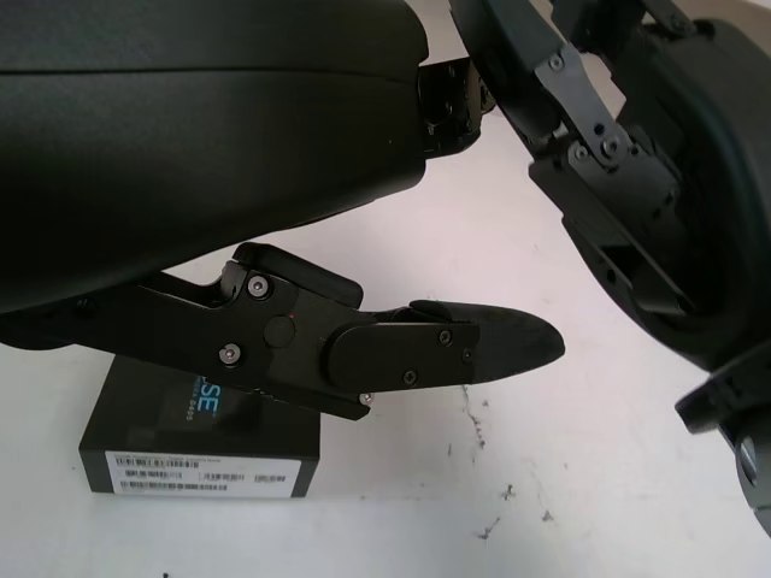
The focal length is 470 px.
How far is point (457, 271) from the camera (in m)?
0.38
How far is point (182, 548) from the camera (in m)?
0.19
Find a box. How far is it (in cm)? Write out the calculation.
Location: (170, 432)
Endpoints: (90, 419), (312, 475)
Span in pixels = √((312 − 90)² + (475 − 419)²) = 229 px
Actual span ≈ 9.0 cm
Distance = focal length × actual span / span in pixels = 470 × 9.0 / 229 = 18.5 cm
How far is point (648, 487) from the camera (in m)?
0.29
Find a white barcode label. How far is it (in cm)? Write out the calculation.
Location: (148, 475)
Endpoints: (110, 472), (295, 480)
Span in pixels = √((295 − 110)² + (480 − 472)²) = 185 px
Actual span ≈ 7.3 cm
Distance = focal length × actual span / span in pixels = 470 × 7.3 / 185 = 18.5 cm
